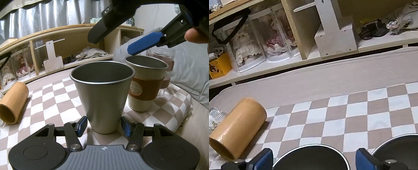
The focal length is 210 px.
distance from camera to the point at [279, 102] = 591 millimeters
distance from camera to the point at [401, 90] = 388 millimeters
distance from camera to the point at [269, 141] = 395 millimeters
distance from camera to the point at [405, 142] = 178 millimeters
distance from camera to the point at [266, 92] = 673 millimeters
distance from camera to the point at [223, 33] = 810 millimeters
